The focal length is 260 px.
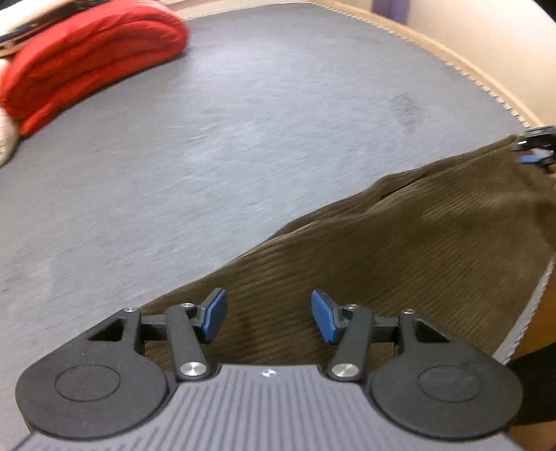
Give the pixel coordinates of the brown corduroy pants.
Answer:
[400, 250]

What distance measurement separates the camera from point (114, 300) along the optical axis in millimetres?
266

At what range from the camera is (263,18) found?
0.867 metres

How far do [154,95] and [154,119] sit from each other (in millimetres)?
117

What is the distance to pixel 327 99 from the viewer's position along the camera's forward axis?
47.2cm

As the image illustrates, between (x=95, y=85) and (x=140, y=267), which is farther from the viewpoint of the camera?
(x=95, y=85)

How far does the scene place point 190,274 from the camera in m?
0.283

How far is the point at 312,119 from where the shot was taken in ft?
1.416

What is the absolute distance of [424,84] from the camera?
55.9 centimetres

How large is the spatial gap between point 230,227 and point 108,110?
484mm

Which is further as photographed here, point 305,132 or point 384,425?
point 305,132

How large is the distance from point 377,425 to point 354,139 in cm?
43.1

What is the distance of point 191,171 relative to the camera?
365 millimetres

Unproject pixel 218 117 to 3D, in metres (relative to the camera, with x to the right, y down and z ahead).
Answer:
(-0.097, -0.214, 0.436)

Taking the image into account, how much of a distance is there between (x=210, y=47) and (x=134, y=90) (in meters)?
0.310

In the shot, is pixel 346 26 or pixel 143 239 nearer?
pixel 143 239

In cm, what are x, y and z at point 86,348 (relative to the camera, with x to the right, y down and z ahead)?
(-6.1, 3.7, 6.3)

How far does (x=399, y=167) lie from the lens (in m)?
0.375

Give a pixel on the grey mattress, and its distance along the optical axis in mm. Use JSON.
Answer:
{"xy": [209, 139], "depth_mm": 404}

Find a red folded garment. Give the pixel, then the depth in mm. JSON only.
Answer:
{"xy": [87, 59], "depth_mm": 439}
